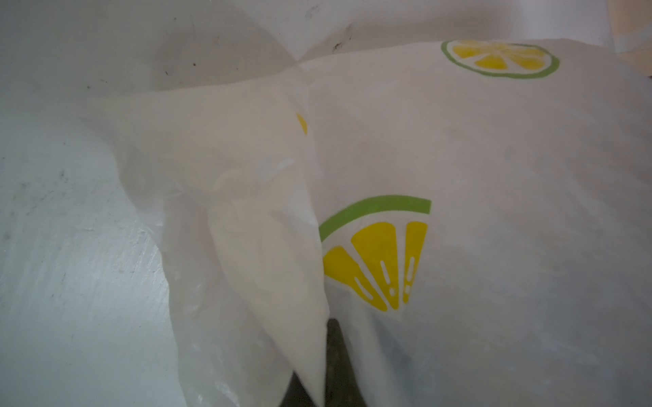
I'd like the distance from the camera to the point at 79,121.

11.0 centimeters

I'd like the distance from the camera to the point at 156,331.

15.4 centimeters

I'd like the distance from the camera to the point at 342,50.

15.7 centimeters

